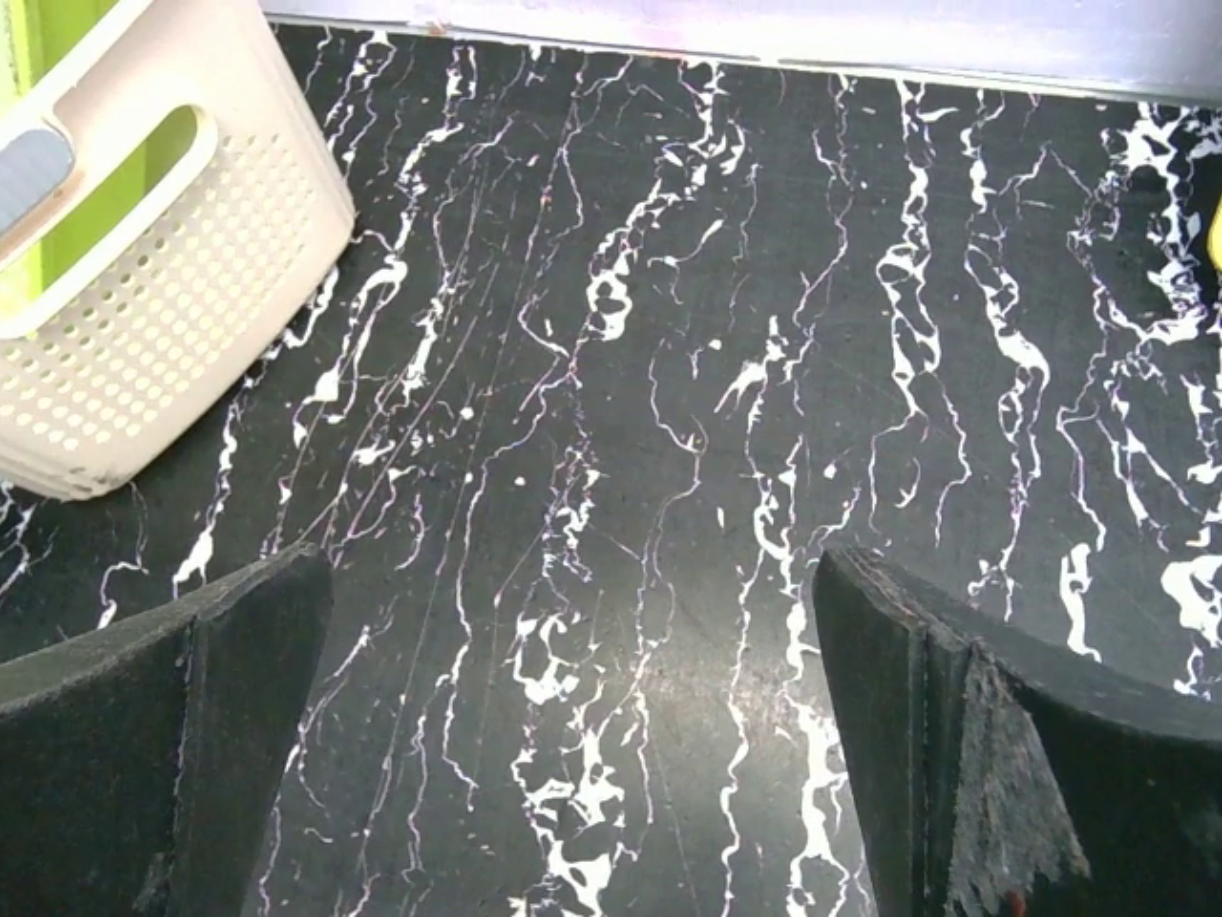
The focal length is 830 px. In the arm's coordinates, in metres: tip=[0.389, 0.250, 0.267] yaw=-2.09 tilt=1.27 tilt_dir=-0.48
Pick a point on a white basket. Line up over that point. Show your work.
White basket: at (50, 400)
Where the gripper would land: (646, 711)
Gap right in the picture ≈ -0.248 m
Gap up in the picture ≈ 0.122 m
Picture right, in the arm's axes = (cos(yaw), sin(yaw)) = (cos(-2.09), sin(-2.09)) = (-0.496, -0.868)
Picture up, in the arm's axes = (-sin(yaw), cos(yaw)) = (0.868, -0.496)
Move = gap right × picture right + gap up × picture up = -0.248 × (-0.496, -0.868) + 0.122 × (0.868, -0.496) = (0.229, 0.155) m
New position = tip + move = (0.389, 0.250) + (0.229, 0.155) = (0.618, 0.405) m
Length of the move = √(0.229² + 0.155²) = 0.277 m
Lined up before the move (within 0.02 m)? 0.277 ≥ 0.02, so no
